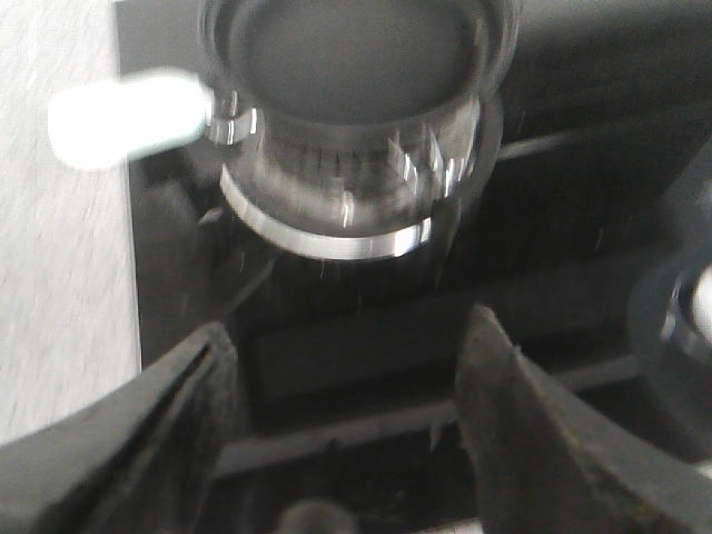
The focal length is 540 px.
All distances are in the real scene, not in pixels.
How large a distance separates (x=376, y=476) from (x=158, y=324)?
14.4 cm

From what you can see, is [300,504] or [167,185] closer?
[300,504]

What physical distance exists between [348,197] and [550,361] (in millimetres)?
140

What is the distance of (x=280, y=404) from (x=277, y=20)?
20.7 cm

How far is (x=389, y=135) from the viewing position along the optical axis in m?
0.25

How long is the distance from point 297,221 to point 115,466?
0.828 ft

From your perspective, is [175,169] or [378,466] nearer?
[378,466]

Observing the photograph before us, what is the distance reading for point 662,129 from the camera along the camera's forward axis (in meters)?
0.34

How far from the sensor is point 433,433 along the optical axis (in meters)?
0.28

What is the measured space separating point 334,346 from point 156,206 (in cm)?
14.3

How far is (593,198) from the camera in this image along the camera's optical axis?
324mm

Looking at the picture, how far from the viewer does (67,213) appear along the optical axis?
1.118 feet

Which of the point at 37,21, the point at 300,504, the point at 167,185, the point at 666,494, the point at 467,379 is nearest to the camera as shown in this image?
the point at 666,494

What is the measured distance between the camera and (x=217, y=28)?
28.3 centimetres

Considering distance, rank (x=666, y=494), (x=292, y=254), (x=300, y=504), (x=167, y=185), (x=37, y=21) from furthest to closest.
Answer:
(x=37, y=21), (x=167, y=185), (x=292, y=254), (x=300, y=504), (x=666, y=494)

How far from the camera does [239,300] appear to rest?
30.8 centimetres

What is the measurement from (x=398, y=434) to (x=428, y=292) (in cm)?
7.7

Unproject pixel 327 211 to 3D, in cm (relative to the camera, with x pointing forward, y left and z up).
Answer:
(31.0, 1.7, 1.7)

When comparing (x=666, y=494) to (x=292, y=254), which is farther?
(x=292, y=254)

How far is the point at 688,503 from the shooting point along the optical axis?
0.06m

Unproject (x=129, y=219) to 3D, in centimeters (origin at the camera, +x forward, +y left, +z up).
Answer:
(33.6, 13.9, 1.4)

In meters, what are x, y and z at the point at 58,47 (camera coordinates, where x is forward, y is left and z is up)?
(0.398, 0.216, 0.141)

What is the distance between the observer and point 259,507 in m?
0.27
